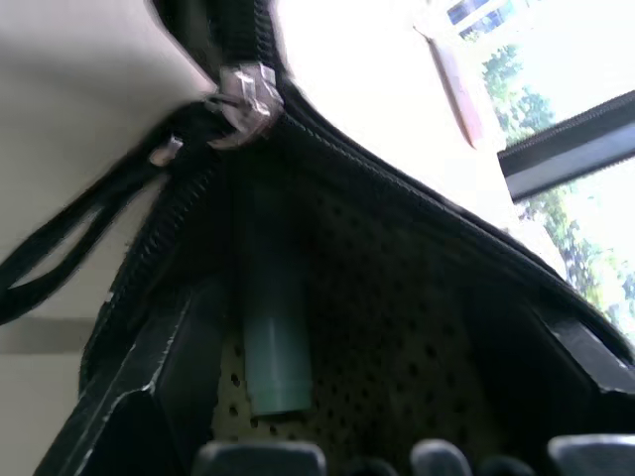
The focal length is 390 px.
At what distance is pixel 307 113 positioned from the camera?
7.8 cm

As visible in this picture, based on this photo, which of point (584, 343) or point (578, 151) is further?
point (578, 151)

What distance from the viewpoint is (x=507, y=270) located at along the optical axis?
70 millimetres

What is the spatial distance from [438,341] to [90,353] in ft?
0.232

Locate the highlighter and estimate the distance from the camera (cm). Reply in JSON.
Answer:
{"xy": [273, 342], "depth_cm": 11.2}

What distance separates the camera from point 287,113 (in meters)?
0.077

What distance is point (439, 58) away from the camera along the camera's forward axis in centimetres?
52.0

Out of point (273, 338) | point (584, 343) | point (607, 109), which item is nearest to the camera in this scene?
point (584, 343)

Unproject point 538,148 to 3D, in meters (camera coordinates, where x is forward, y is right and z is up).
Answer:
(0.792, 0.460, 0.183)

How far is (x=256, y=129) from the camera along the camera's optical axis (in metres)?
0.078

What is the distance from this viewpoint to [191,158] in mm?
81

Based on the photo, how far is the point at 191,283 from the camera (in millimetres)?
74

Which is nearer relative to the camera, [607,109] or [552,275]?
[552,275]

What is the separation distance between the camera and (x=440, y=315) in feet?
0.288

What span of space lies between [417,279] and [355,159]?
3.1cm

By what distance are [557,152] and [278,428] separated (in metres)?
0.892

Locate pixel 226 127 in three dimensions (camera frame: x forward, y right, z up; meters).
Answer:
(0.079, -0.017, 0.022)
